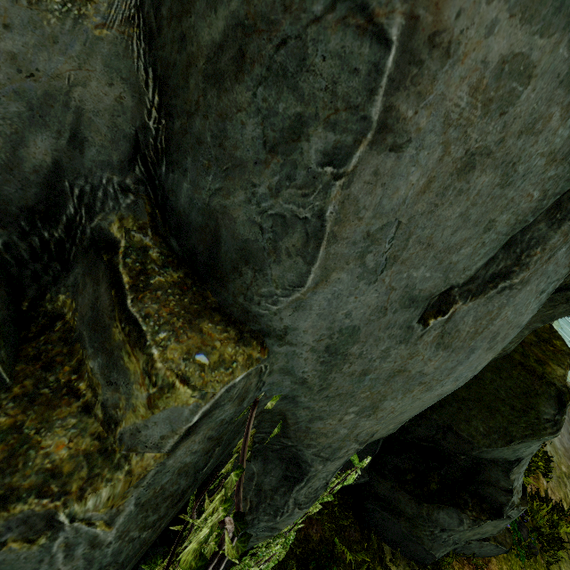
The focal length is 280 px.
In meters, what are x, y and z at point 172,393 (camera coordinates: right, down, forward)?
(-0.46, 0.44, 1.16)

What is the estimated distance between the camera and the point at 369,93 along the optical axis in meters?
0.93

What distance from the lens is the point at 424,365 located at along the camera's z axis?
2.08 m

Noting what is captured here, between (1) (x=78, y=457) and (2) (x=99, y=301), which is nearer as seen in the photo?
(1) (x=78, y=457)

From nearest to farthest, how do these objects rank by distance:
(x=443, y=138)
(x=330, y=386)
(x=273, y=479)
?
(x=443, y=138) < (x=330, y=386) < (x=273, y=479)

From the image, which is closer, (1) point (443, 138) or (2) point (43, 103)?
(1) point (443, 138)

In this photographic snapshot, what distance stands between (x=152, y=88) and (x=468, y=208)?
1.59 metres

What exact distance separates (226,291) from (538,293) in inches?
87.8

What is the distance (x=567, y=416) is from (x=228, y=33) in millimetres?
16008

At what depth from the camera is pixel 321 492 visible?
10.1 feet

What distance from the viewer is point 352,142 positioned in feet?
3.33

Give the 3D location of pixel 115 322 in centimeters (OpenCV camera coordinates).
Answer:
(-73, 16, 123)

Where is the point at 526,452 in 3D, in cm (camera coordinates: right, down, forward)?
(349, 242, 411)

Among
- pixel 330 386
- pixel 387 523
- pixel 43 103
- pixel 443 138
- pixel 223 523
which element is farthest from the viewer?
pixel 387 523

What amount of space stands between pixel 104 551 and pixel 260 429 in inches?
53.4

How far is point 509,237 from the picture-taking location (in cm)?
167

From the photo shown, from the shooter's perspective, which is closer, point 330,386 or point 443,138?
point 443,138

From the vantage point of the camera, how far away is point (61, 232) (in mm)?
1329

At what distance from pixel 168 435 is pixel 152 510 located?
0.38m

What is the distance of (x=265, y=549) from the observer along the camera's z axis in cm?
410

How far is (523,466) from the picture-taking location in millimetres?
4465

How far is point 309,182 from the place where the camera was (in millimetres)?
1126

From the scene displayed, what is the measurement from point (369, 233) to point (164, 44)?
1198mm
